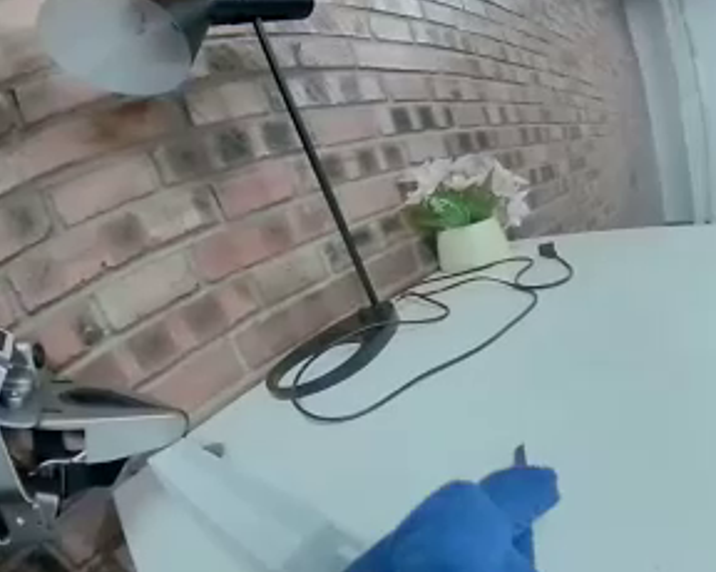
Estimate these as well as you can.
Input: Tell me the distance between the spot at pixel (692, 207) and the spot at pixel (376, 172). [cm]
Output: Close to 345.8 centimeters.
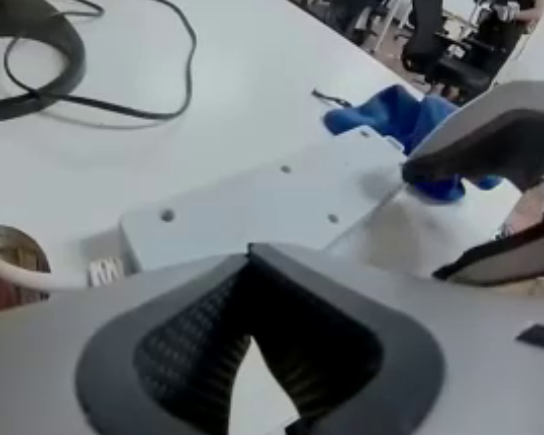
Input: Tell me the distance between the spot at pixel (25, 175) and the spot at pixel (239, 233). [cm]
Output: Close to 12.2 centimeters.
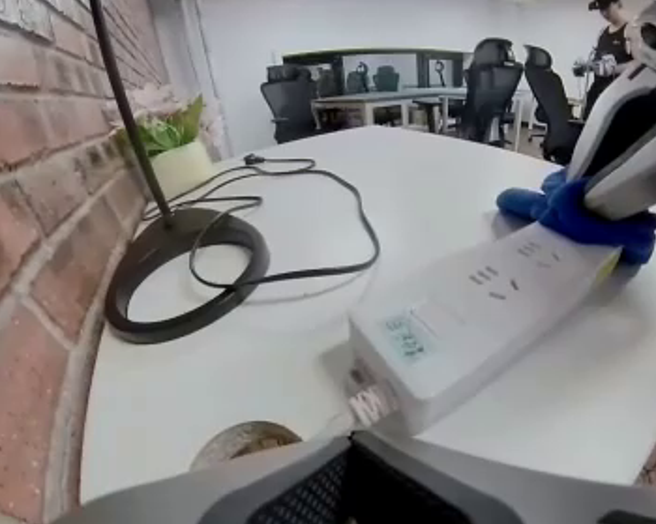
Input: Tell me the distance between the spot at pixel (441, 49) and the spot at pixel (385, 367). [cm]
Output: Close to 496.6 centimeters.
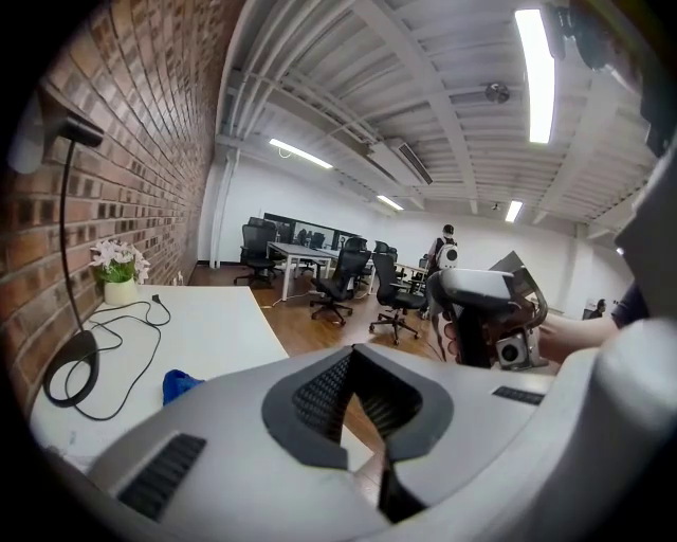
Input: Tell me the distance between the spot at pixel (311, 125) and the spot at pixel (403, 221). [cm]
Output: Close to 384.5 centimeters.
